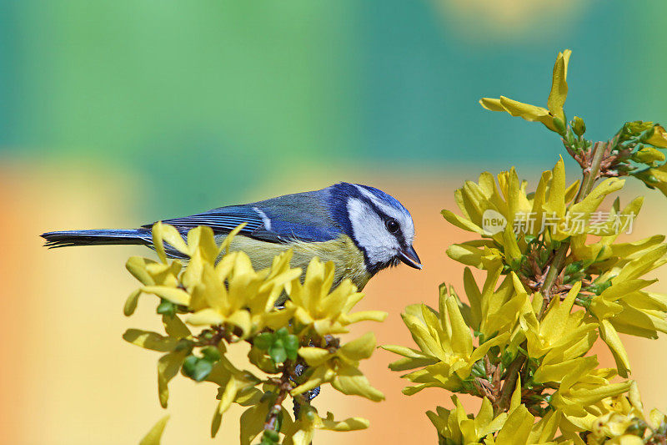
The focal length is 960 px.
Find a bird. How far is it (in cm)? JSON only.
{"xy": [298, 229], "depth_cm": 28.4}
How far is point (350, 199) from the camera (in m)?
0.30
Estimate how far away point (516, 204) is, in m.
0.17
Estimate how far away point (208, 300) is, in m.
0.14
